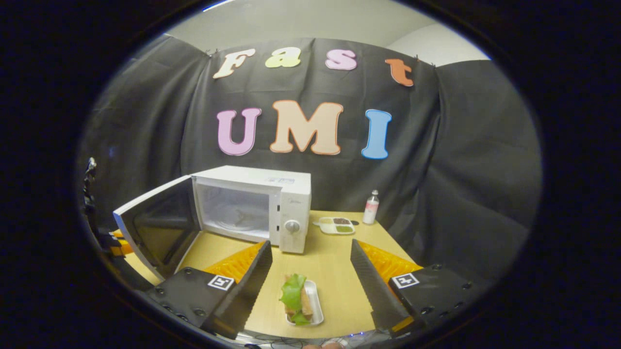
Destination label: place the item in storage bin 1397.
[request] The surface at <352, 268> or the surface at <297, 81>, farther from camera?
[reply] the surface at <297, 81>
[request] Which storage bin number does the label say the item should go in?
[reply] The item should go in storage bin 1397.
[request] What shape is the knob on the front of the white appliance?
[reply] Round
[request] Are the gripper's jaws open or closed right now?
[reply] The gripper is open.
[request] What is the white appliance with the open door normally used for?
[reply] Heating food
